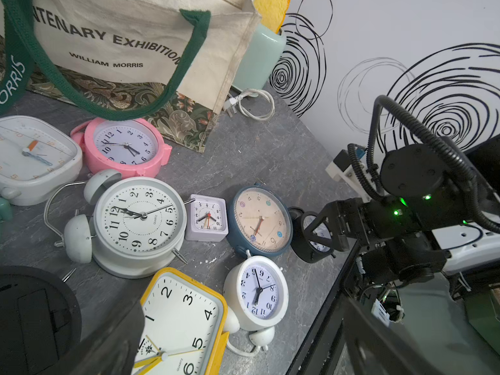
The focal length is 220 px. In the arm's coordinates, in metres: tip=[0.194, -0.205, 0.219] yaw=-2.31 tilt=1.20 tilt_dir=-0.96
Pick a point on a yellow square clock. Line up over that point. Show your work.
Yellow square clock: at (182, 346)
Spot straight below the gripper: (157, 343)
Error right in the image ~ 0.026 m
Error up in the image ~ -0.002 m
Image right, in the arm's axes = (cos(yaw), sin(yaw)) = (cos(-2.31), sin(-2.31)) = (-0.674, -0.739)
Image up, in the arm's axes = (-sin(yaw), cos(yaw)) = (0.739, -0.674)
Move = error right * image right + error up * image up = 0.026 * (-0.674, -0.739) + (-0.002) * (0.739, -0.674) = (-0.019, -0.018) m
Goal = tip + move = (0.194, -0.205) + (-0.019, -0.018) = (0.175, -0.223) m
Length of the move = sqrt((-0.019)**2 + (-0.018)**2) = 0.026 m
Lined up already (within 0.02 m)? 0.026 >= 0.02, so no
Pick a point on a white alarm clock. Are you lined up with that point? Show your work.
White alarm clock: at (18, 156)
Spot straight below the gripper: (157, 343)
Error right in the image ~ -0.191 m
Error up in the image ~ 0.156 m
Image right, in the arm's axes = (cos(yaw), sin(yaw)) = (cos(-2.31), sin(-2.31)) = (-0.674, -0.739)
Image up, in the arm's axes = (-sin(yaw), cos(yaw)) = (0.739, -0.674)
Move = error right * image right + error up * image up = -0.191 * (-0.674, -0.739) + 0.156 * (0.739, -0.674) = (0.244, 0.036) m
Goal = tip + move = (0.194, -0.205) + (0.244, 0.036) = (0.438, -0.169) m
Length of the move = sqrt(0.244**2 + 0.036**2) = 0.247 m
Lined up (within 0.02 m)? 0.247 >= 0.02, so no
